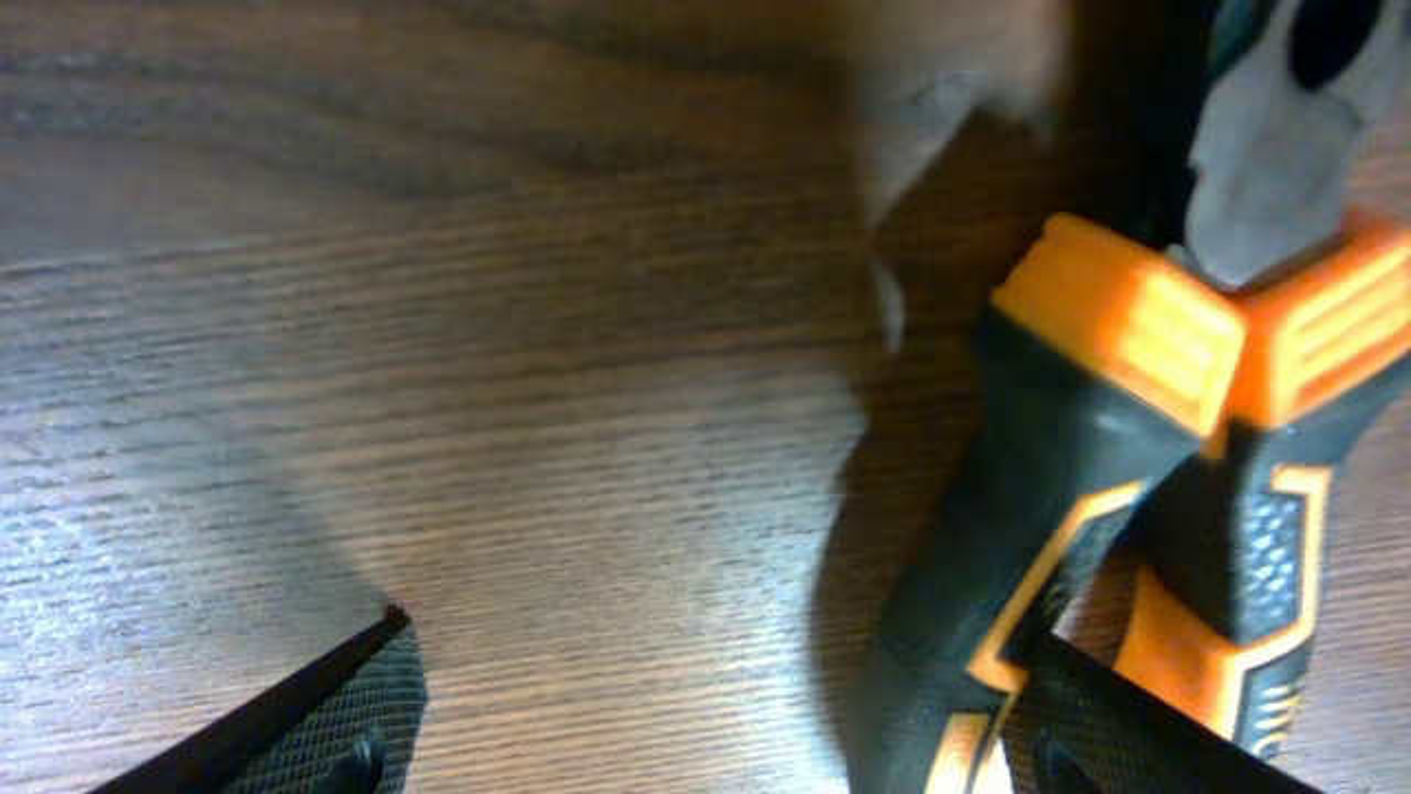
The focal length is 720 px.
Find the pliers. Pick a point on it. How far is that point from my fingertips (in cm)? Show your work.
Where the fingertips would meet: at (697, 657), depth ~ 9.5 cm
Pliers: at (1193, 334), depth ~ 6.2 cm
Forward = object depth - fingertip depth = 6.2 - 9.5 = -3.3 cm
Right of the fingertips ~ 4.3 cm
Down from the fingertips ~ -4.0 cm
Straight-line distance = sqrt(forward**2 + right**2 + down**2) = sqrt((-3.3)**2 + 4.3**2 + (-4.0)**2) = 6.7 cm
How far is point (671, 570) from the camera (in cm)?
9.5
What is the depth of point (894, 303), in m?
0.08
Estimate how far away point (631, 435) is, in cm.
8.4
